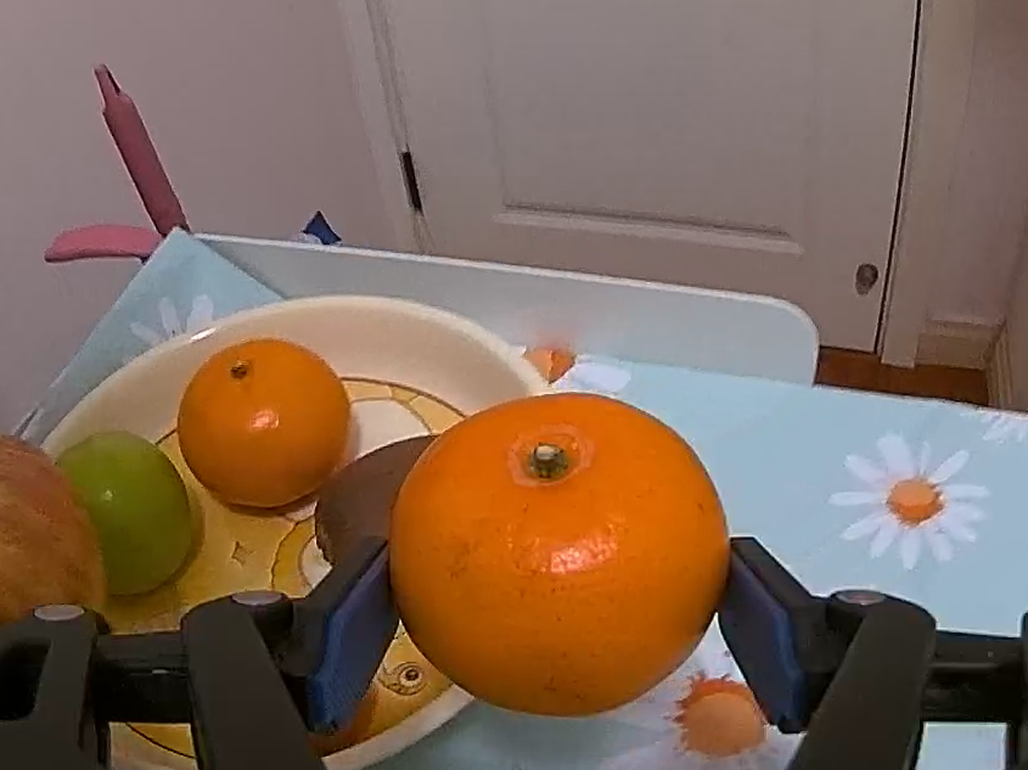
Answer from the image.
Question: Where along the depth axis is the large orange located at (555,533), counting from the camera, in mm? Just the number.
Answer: 117

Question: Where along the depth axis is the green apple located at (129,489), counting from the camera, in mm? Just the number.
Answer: 270

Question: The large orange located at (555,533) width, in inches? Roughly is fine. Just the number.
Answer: 2

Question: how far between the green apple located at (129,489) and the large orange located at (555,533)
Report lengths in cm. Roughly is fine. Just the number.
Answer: 21

